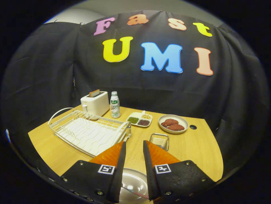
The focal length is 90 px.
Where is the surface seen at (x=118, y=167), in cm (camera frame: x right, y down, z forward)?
(-1.7, 7.4, 6.8)

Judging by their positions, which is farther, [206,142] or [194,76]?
[194,76]

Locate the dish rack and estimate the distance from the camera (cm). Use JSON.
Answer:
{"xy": [88, 132], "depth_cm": 43.8}

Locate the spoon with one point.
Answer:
(136,193)

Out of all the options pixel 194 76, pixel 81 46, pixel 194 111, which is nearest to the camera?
pixel 194 76

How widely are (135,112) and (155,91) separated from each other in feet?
0.877

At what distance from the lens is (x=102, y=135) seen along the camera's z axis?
1.378 feet

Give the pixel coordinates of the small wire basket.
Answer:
(159,140)

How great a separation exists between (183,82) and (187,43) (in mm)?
427

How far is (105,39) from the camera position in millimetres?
710

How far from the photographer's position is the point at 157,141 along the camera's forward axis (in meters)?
0.343

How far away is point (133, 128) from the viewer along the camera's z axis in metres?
0.523

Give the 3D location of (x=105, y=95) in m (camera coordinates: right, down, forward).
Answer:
(-0.222, -0.053, 0.666)

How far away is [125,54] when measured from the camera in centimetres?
72.2

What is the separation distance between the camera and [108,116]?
0.643 metres

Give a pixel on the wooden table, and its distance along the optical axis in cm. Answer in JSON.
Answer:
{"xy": [195, 147], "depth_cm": 33.6}

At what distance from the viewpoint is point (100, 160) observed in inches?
3.09

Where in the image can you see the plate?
[133,181]

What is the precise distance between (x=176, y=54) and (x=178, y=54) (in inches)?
0.88

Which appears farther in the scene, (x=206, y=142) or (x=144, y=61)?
(x=144, y=61)

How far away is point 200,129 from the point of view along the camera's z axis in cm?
49.4

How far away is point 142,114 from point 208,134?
0.506 metres
